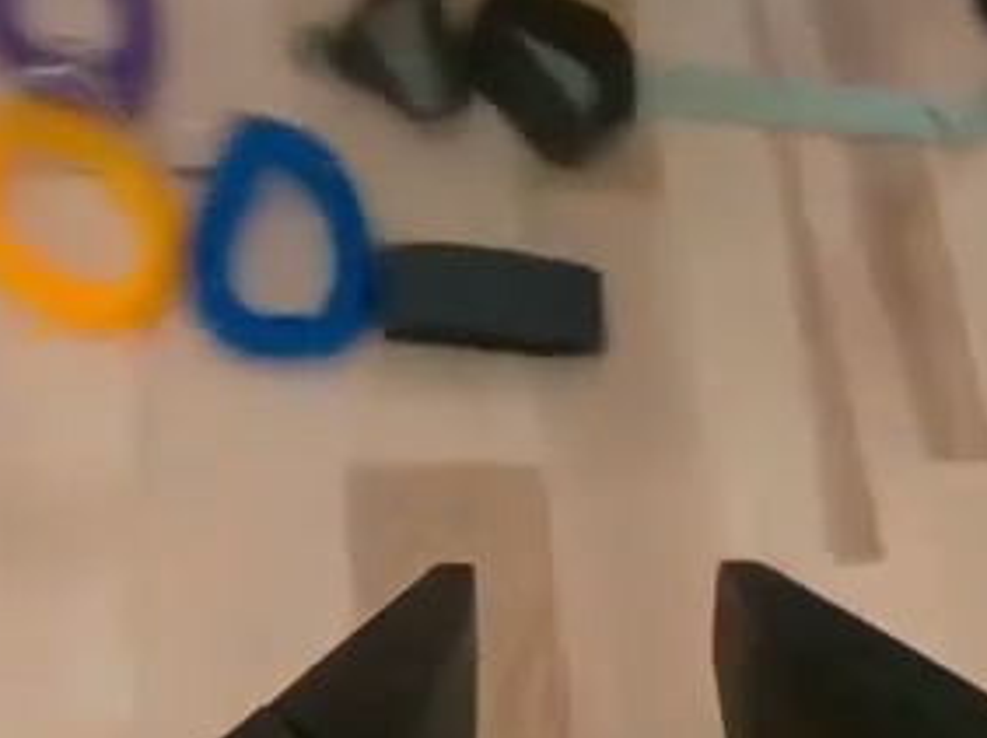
The real width of the black clip at (488, 302) is roughly 0.9 inches.
The length of the black clip at (488, 302) is about 2.1 inches.
The black clip at (488, 302) sits 10.3 inches from the camera.
